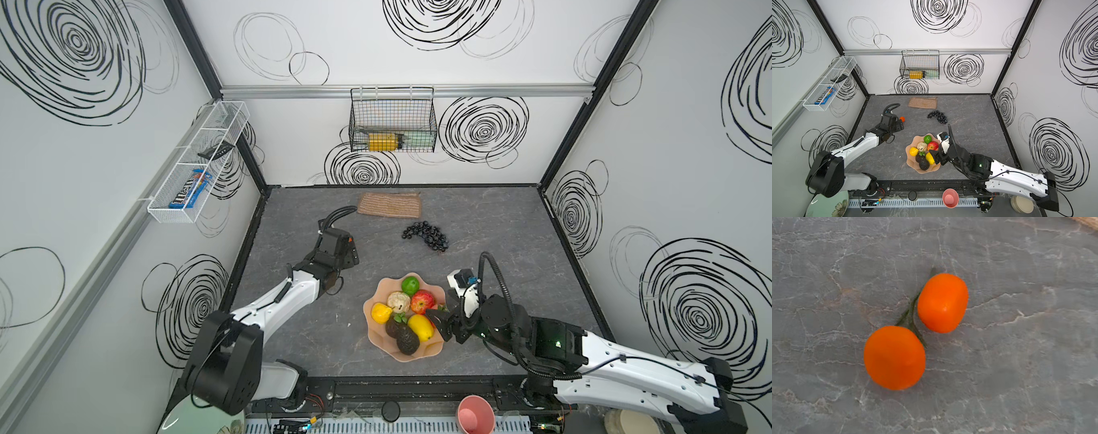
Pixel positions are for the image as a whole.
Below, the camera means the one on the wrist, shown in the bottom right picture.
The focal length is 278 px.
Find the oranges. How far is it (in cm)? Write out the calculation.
Location: (894, 357)
Edge pixels: (872, 379), (966, 286)
Span in the image = sqrt((966 - 872)^2 + (379 - 286)^2) = 132 px
Real span ≈ 9.2 cm
Depth = focal length * real span / span in the image = 278 * 9.2 / 132 = 19.4 cm
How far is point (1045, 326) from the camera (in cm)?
24.4
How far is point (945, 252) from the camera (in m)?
0.255
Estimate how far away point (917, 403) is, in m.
0.208
